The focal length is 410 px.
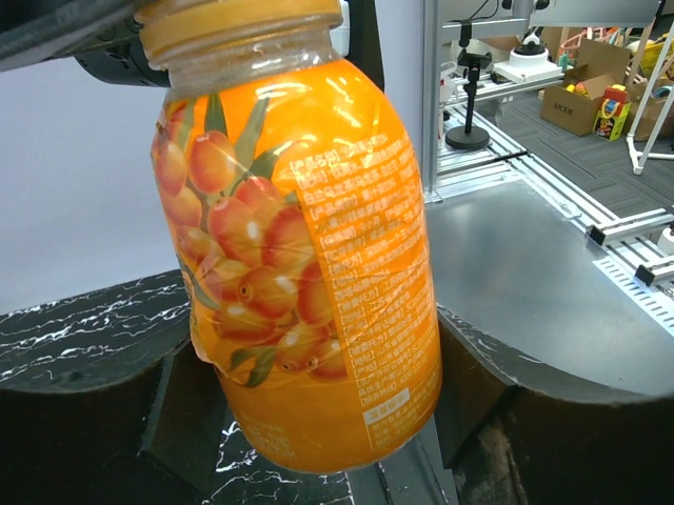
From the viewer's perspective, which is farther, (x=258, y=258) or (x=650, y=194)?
(x=650, y=194)

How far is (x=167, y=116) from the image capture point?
3.14 inches

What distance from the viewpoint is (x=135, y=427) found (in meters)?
0.07

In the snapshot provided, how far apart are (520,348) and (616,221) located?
34.7 centimetres

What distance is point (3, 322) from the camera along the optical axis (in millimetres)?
799

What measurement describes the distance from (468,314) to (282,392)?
2.055 ft

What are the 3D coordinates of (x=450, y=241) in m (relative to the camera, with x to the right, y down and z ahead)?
(0.220, -0.029, 0.809)

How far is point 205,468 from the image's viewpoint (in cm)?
10.5

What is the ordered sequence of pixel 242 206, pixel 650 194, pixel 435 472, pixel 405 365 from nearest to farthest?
pixel 242 206
pixel 405 365
pixel 435 472
pixel 650 194

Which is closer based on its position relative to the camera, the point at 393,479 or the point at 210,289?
the point at 210,289

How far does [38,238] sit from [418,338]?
0.93 meters

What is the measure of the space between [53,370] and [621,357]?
35.45 inches

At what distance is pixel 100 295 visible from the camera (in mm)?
821

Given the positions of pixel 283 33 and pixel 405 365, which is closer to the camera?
pixel 283 33

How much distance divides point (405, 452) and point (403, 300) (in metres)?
0.50

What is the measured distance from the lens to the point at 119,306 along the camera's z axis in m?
0.79

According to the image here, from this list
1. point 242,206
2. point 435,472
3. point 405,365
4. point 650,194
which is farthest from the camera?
point 650,194

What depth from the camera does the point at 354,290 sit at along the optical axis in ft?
0.27

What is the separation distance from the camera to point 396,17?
718 mm

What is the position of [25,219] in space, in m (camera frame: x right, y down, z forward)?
(-0.591, -0.070, 0.766)

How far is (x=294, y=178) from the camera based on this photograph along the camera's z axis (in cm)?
7.2

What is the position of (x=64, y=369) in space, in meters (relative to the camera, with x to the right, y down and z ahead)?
(-0.465, 0.193, 0.690)
